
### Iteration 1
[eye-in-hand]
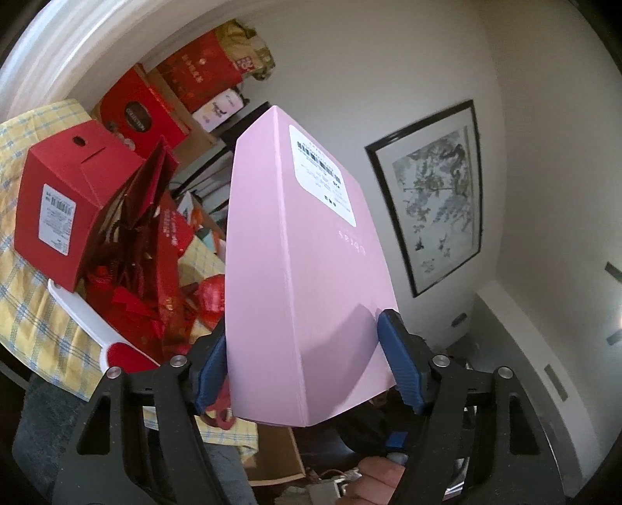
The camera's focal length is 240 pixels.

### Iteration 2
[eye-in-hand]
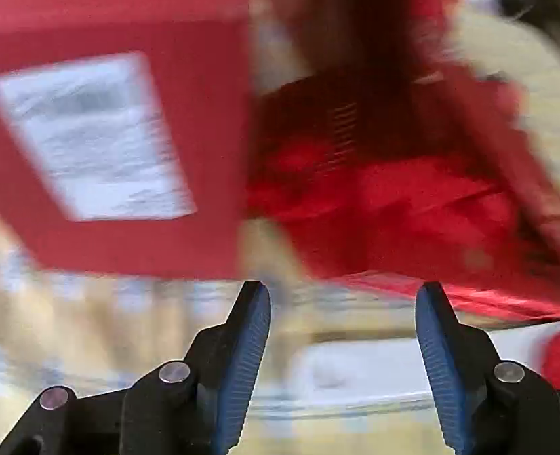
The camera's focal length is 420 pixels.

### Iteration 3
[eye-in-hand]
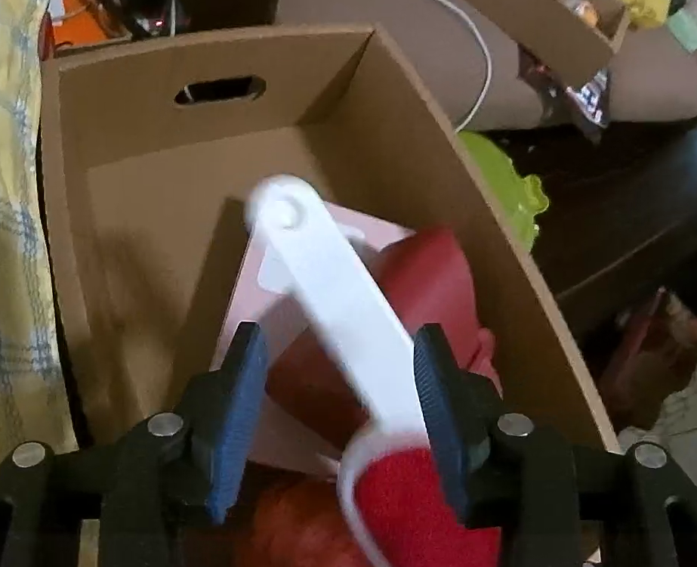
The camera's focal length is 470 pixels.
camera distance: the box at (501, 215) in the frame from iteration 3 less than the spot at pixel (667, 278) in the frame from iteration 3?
yes
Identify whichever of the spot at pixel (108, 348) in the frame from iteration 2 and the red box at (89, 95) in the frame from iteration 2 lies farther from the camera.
the spot at pixel (108, 348) in the frame from iteration 2
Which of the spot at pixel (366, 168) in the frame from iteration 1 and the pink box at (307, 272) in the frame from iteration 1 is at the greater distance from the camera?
the spot at pixel (366, 168) in the frame from iteration 1
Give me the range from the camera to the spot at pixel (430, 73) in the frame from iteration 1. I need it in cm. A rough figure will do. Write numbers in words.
one hundred three centimetres
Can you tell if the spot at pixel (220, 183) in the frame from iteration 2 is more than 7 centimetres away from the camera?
yes
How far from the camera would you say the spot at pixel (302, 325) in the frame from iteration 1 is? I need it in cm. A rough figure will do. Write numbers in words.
eight centimetres
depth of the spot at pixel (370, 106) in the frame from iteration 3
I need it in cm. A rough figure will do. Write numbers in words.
thirty-four centimetres
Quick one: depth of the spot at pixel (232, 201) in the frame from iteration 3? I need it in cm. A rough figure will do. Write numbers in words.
thirty-four centimetres
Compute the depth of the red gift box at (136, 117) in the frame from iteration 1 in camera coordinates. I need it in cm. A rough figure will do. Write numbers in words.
forty-eight centimetres
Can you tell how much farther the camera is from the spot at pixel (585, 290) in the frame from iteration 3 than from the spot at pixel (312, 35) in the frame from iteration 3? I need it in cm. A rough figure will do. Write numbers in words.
sixty-nine centimetres
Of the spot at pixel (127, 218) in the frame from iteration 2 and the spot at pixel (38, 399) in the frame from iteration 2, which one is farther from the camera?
the spot at pixel (127, 218) in the frame from iteration 2
